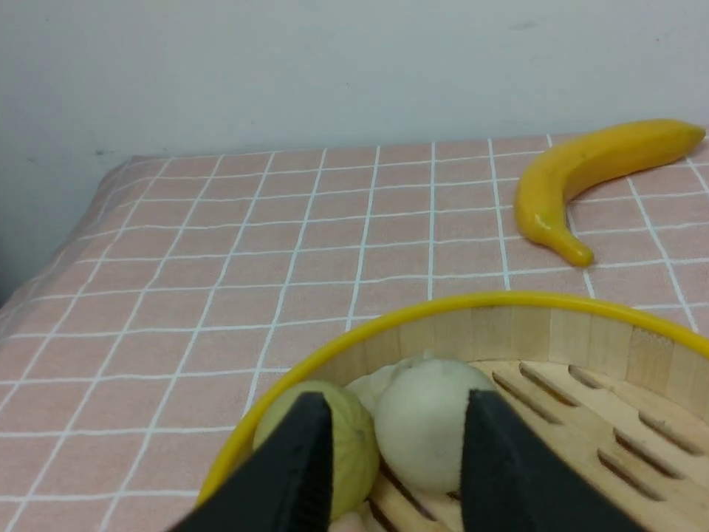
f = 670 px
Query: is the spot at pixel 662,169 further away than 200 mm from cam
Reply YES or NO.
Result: YES.
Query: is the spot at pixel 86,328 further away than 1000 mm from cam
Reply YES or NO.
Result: NO.
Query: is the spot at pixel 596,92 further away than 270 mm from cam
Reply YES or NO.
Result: YES.
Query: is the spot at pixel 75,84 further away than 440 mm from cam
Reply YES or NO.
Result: YES.
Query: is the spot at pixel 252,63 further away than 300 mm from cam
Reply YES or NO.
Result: YES.
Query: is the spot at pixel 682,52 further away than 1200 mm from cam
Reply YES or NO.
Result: NO.
